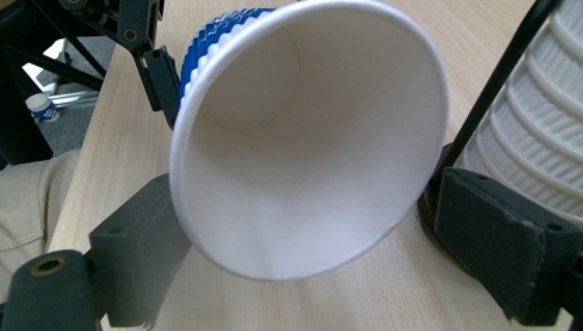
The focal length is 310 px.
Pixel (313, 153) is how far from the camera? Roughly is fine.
The depth is 10 cm.
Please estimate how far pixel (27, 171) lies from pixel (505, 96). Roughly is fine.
approx 39 cm
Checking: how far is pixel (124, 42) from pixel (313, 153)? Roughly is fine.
That's roughly 7 cm.
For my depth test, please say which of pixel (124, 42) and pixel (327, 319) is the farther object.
Probably pixel (327, 319).
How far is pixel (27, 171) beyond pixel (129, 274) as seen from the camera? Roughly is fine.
Estimated 22 cm.
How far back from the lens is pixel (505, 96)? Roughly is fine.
Pixel (505, 96) sits about 14 cm away.
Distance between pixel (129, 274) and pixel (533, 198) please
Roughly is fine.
Best guess: 16 cm.
